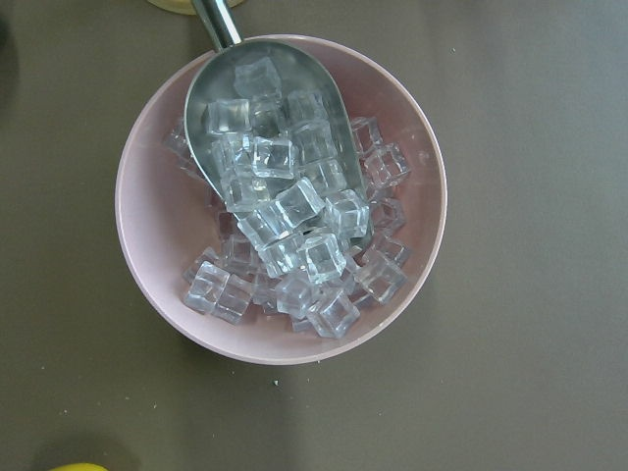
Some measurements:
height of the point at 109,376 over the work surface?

Its height is 0.0 in.

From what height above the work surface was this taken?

It's 14.3 in up.

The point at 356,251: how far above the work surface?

Its height is 3.0 in.

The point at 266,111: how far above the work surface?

It's 3.4 in up.

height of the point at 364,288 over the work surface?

It's 2.9 in up.

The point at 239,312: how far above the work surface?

It's 2.4 in up.

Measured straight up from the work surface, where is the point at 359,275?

Its height is 2.9 in.

